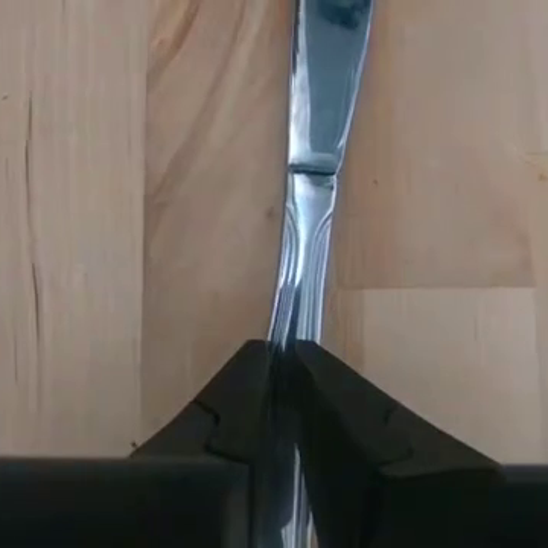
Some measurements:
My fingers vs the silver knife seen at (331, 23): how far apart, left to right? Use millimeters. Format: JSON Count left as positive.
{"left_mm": -6}
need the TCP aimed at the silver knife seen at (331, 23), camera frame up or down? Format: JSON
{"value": "up"}
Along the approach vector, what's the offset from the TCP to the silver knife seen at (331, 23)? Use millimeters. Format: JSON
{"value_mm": 5}
